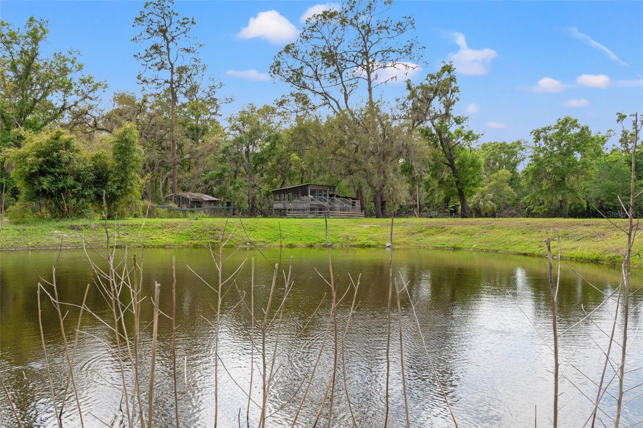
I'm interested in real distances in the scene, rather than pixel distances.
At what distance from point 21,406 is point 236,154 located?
40640mm

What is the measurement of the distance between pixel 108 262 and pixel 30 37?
34.9m

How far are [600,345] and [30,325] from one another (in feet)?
27.9

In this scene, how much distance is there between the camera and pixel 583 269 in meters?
13.9

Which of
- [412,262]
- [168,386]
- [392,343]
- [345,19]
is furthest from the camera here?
[345,19]

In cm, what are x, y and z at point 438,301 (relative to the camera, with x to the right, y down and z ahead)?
(242, 182, 918)

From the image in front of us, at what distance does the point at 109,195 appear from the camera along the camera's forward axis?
2377 centimetres

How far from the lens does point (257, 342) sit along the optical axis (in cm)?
603

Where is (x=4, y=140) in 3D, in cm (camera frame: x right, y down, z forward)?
(-2031, -470, 2845)

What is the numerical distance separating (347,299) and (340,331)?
242 centimetres

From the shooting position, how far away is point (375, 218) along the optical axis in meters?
34.3

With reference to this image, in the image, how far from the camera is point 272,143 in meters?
43.5

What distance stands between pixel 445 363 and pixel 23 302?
7.74 metres

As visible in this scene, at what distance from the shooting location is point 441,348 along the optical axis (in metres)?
6.07

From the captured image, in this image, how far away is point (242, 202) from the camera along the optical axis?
46000 mm

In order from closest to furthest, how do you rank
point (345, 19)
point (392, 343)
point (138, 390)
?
point (138, 390)
point (392, 343)
point (345, 19)

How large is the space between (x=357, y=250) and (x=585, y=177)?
23587 millimetres

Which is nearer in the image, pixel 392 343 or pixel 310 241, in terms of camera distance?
pixel 392 343

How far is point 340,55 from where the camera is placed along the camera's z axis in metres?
36.3

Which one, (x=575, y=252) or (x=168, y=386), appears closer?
(x=168, y=386)

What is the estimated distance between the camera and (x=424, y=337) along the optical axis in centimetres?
666

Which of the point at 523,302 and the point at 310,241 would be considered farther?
the point at 310,241

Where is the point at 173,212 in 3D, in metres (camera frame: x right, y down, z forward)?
(-10.43, -0.13, 31.36)
